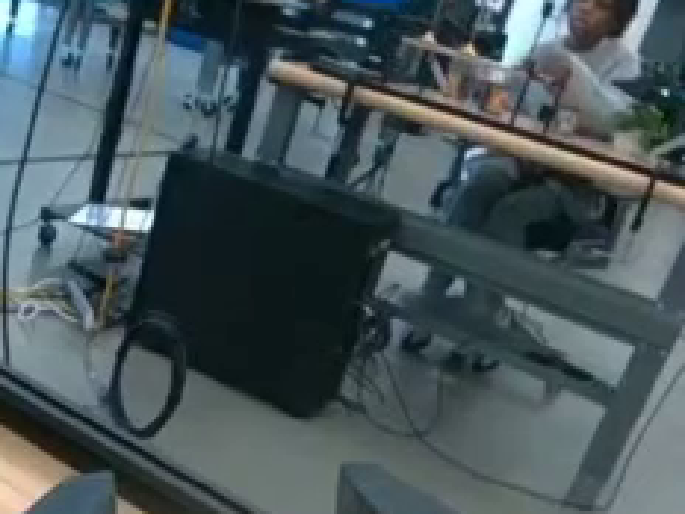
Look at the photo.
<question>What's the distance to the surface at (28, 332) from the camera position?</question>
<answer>around 2.47 m</answer>
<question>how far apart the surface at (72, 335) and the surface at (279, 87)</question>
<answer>around 0.88 m</answer>
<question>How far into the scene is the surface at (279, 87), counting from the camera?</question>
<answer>around 2.64 m</answer>
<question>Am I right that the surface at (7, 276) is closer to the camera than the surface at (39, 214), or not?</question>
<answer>yes</answer>
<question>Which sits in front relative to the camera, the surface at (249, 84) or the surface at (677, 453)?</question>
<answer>the surface at (249, 84)</answer>
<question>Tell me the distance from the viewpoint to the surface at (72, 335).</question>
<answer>around 2.56 m</answer>
